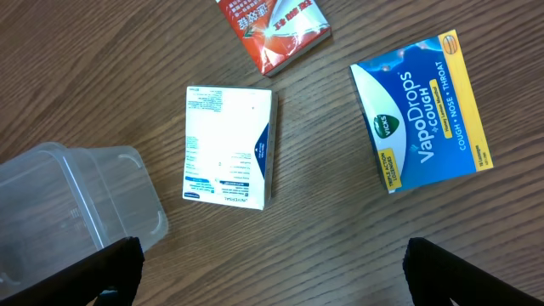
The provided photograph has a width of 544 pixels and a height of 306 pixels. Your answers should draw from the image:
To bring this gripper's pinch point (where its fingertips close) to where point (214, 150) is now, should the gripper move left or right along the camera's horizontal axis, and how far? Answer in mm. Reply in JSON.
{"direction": "left", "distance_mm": 50}

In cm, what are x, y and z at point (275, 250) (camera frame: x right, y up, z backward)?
(0.7, -10.4, -29.1)

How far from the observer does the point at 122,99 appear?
0.313 meters

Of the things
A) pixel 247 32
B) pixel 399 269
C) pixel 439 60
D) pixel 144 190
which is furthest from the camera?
pixel 144 190

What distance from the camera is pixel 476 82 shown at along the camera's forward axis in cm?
23.1

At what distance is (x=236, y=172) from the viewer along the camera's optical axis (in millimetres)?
252

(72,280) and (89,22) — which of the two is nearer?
(72,280)

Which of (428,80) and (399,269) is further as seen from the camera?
(399,269)

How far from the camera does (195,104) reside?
252 mm

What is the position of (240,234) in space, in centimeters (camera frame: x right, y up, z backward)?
(-3.1, -8.9, -29.8)

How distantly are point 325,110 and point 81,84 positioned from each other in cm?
28.7

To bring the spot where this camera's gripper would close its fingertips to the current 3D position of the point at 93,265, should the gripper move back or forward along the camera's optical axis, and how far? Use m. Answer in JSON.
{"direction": "back", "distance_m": 0.023}

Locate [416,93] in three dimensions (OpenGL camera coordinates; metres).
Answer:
(0.116, 0.046, -0.218)

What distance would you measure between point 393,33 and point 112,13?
0.294 m

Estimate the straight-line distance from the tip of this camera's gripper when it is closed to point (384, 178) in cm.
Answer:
16.9

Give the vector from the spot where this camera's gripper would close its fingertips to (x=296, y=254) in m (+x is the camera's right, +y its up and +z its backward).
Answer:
(0.028, -0.072, -0.191)

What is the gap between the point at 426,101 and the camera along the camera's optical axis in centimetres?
21.7

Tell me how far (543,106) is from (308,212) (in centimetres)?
21.5

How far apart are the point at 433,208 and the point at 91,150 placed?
0.321m

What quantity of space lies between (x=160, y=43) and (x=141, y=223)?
189 millimetres

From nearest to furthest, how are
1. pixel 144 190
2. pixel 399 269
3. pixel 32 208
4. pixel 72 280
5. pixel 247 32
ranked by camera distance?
pixel 72 280 < pixel 247 32 < pixel 399 269 < pixel 144 190 < pixel 32 208

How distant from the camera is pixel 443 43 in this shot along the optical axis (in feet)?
0.691

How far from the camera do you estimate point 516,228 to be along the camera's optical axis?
0.236 metres

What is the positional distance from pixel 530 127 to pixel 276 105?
0.214 m

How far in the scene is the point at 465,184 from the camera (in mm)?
242

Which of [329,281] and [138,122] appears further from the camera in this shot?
[138,122]

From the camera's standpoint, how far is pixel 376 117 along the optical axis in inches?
8.87
